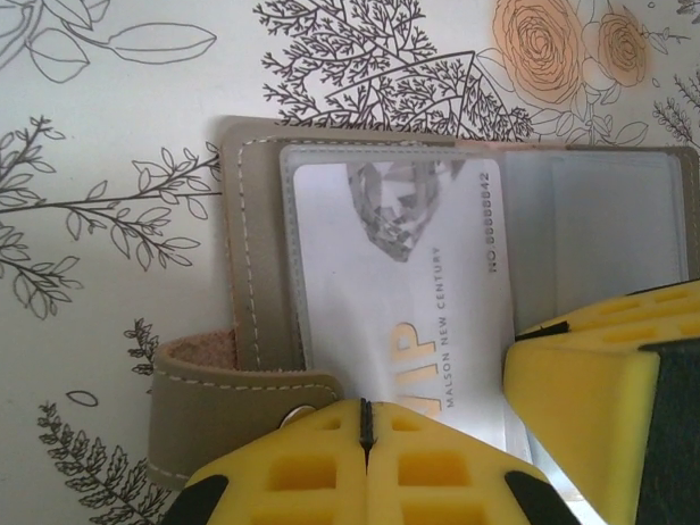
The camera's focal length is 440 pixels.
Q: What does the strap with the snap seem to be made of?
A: Leather or imitation leather
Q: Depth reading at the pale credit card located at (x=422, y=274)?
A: The camera is 104 millimeters from the pale credit card located at (x=422, y=274).
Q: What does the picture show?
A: Yellow and black gripper fingers are near an open grey-brown wallet holding a white VIP card, on a surface printed with flowers and leafy branches.
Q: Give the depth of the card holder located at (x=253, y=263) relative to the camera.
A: Approximately 92 millimeters.
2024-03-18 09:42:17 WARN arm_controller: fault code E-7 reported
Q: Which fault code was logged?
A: E-7
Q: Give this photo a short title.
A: Open card wallet on floral surface
